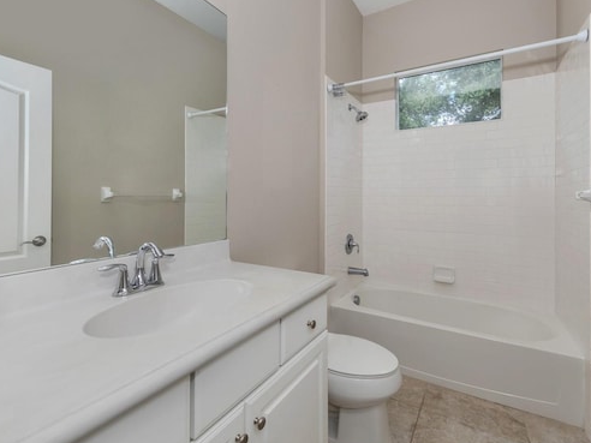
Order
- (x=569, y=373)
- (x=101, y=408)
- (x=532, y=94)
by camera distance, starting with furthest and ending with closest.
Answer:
(x=532, y=94) > (x=569, y=373) > (x=101, y=408)

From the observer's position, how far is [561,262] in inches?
78.9

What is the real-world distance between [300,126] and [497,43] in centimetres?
165

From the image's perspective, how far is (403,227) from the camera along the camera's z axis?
2627mm

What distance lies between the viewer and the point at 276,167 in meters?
1.68

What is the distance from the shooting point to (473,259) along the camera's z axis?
2.38m

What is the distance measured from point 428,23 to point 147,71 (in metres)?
2.33

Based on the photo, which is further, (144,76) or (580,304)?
(580,304)

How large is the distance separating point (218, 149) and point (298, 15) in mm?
1112

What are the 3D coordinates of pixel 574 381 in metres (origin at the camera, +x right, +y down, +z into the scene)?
(1.39, 0.79, 1.62)

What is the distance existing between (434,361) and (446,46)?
2289 millimetres

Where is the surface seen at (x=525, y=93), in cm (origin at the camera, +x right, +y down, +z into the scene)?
(163, -92, 219)

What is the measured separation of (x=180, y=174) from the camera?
1.22 meters

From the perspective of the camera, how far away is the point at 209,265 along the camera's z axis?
4.30ft

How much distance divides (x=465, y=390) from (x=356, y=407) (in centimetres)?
87

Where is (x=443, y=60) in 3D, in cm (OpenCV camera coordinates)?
(116, -127, 239)

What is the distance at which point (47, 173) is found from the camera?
0.84 metres

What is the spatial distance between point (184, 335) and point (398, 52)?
275cm

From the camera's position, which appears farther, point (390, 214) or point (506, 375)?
point (390, 214)

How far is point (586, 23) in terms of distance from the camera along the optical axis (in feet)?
4.96

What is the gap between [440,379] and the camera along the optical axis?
1.94 m

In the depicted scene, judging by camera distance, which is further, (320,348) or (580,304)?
(580,304)

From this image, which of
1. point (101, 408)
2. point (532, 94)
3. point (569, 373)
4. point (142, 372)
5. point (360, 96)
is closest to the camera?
point (101, 408)
